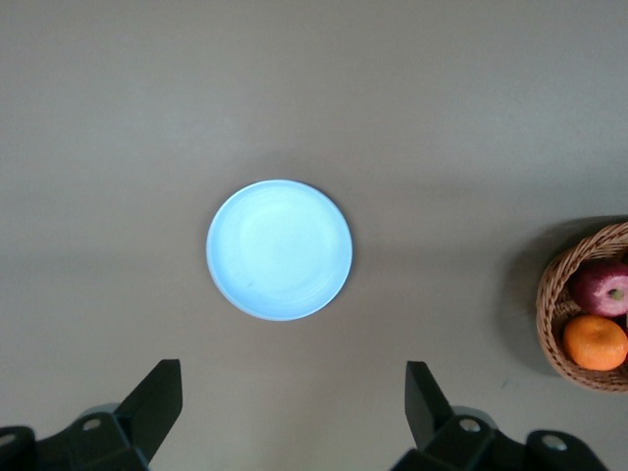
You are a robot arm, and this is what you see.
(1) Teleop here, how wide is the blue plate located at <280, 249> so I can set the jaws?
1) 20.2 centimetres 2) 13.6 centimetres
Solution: 1)
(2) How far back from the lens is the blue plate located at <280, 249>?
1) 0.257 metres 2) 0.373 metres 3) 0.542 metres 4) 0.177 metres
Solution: 3)
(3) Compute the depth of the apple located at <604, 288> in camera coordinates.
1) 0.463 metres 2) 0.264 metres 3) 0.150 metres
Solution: 1)
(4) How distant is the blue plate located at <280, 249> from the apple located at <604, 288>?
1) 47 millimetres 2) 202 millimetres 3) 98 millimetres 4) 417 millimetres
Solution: 4)
